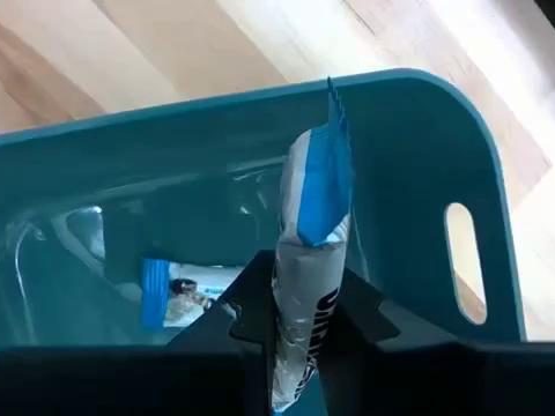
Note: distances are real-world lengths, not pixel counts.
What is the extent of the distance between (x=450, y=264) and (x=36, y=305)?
181 millimetres

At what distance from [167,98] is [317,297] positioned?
0.458 feet

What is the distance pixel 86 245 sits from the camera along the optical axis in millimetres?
169

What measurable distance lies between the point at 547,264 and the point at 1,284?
0.289 metres

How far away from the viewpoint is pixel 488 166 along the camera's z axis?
0.127m

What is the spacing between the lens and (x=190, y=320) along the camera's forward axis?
17.6cm

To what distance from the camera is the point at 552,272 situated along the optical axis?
0.754ft

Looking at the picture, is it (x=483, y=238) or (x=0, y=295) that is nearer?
(x=483, y=238)

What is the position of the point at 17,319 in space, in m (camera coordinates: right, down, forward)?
(-0.116, 0.050, 0.162)

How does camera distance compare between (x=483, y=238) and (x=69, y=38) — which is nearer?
(x=483, y=238)

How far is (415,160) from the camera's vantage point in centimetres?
15.3

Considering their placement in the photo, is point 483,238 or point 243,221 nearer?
point 483,238

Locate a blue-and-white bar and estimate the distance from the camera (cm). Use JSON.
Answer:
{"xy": [317, 190], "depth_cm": 6.7}

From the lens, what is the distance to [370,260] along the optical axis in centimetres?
19.5

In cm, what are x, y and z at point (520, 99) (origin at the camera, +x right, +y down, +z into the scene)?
(13.8, -6.1, 21.8)

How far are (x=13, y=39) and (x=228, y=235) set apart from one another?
0.132 metres

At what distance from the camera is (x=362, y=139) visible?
16.5 cm

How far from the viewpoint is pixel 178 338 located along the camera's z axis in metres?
0.059
